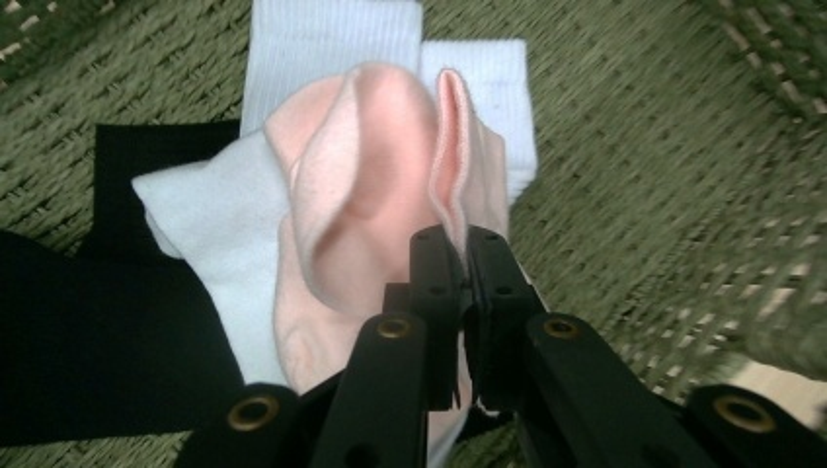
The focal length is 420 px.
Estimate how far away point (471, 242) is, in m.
0.104
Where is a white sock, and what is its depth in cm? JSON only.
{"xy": [490, 61], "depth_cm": 18.4}
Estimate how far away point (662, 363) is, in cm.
15.6
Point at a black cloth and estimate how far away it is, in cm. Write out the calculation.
Position in the image: (119, 367)
Opposite edges: (115, 127), (122, 434)
Span in the image = sqrt((122 - 115)**2 + (434 - 127)**2) = 307 px
Actual span ~ 11.7 cm
Distance from the camera = focal length * actual span / span in the image = 420 * 11.7 / 307 = 16.0 cm
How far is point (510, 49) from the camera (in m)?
0.185
